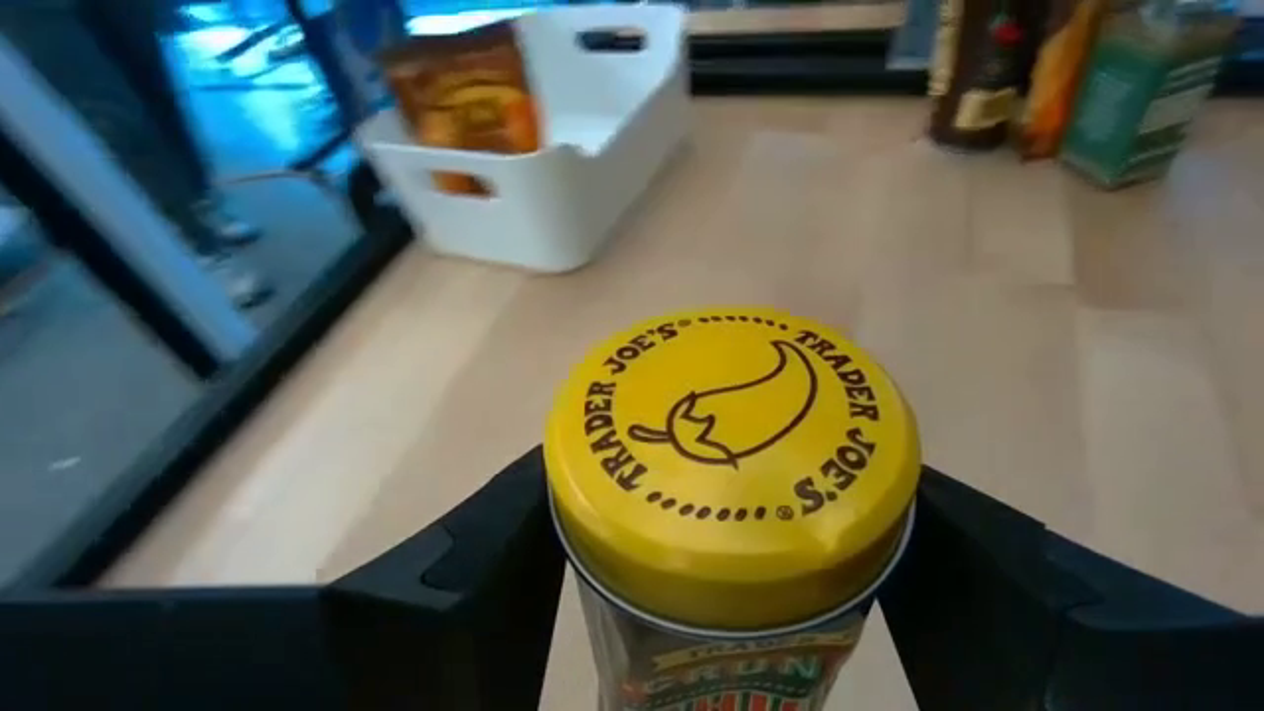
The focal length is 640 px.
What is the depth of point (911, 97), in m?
0.44
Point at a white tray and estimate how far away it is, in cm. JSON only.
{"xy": [613, 95], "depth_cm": 47.6}
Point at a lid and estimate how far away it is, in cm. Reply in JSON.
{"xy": [735, 457], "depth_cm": 7.7}
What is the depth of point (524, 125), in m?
0.35
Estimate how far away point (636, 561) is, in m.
0.07
